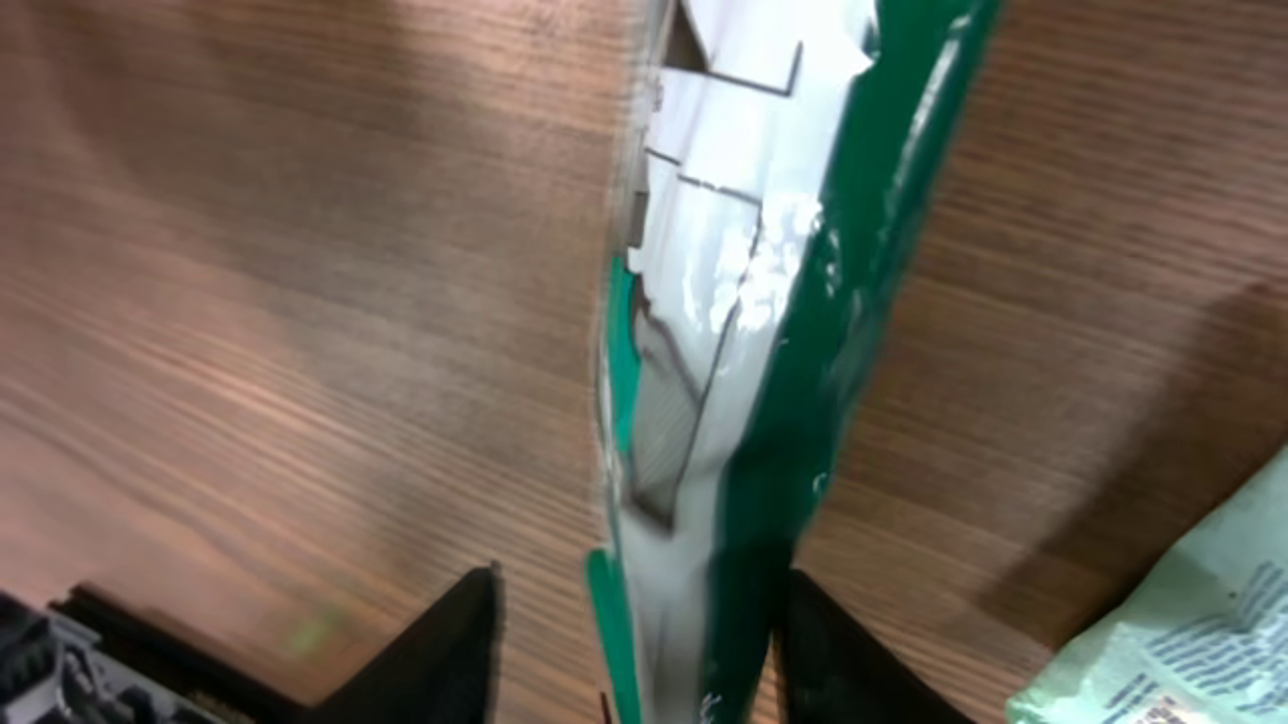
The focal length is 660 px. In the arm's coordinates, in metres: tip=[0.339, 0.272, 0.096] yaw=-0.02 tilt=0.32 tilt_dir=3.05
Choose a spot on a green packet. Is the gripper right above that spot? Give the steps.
Green packet: at (1178, 662)
Where the gripper would land: (757, 344)
Gap right in the picture: about 0.108 m
Gap up in the picture: about -0.056 m
Picture right, in the arm's axes = (cos(yaw), sin(yaw)) = (cos(-0.02), sin(-0.02)) = (1.000, -0.020)
Picture up, in the arm's axes = (-sin(yaw), cos(yaw)) = (0.020, 1.000)
Move = gap right * picture right + gap up * picture up = 0.108 * (1.000, -0.020) + (-0.056) * (0.020, 1.000) = (0.107, -0.058) m
Goal = tip + move = (0.339, 0.272) + (0.107, -0.058) = (0.446, 0.214) m
Distance to move = sqrt(0.107^2 + (-0.058)^2) = 0.122 m
Lined up (within 0.02 m)? 0.122 >= 0.02, so no
